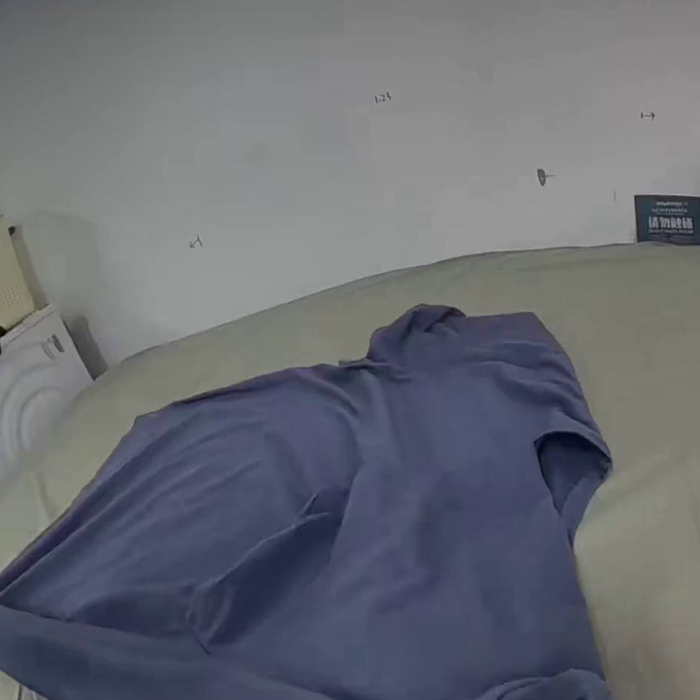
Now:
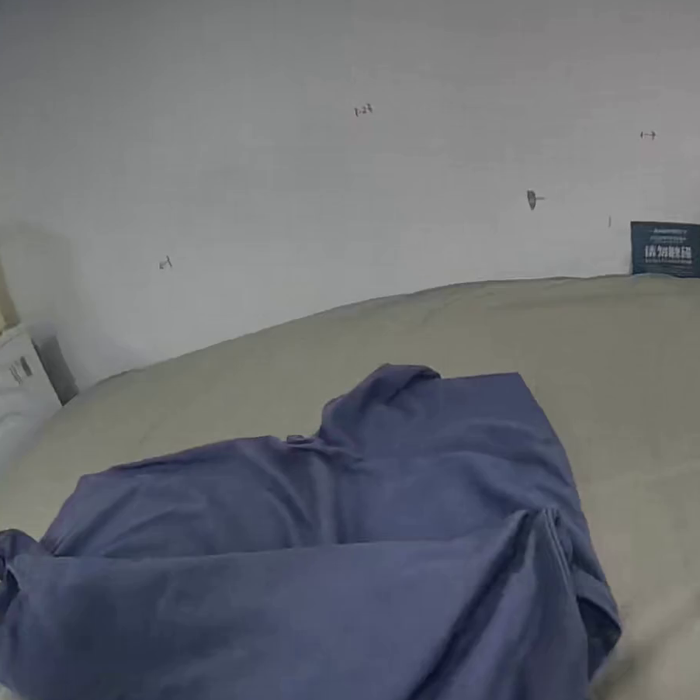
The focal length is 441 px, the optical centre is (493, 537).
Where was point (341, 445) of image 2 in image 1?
[387, 361]
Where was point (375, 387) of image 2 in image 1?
[414, 320]
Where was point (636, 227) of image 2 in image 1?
[640, 201]
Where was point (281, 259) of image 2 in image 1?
[307, 235]
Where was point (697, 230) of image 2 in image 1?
[696, 202]
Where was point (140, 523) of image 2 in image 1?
[202, 439]
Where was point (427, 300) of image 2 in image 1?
[448, 268]
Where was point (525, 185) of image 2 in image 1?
[534, 164]
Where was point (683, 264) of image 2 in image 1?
[684, 233]
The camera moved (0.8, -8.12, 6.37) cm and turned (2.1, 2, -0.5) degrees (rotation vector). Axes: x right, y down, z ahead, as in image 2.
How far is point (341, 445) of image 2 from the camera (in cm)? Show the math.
In image 1: (387, 361)
Lens distortion: too large to triangulate
Depth by eye ≈ 34.6 cm
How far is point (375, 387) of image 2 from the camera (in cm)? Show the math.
In image 1: (414, 320)
Lens distortion: too large to triangulate
Depth by eye ≈ 36.9 cm
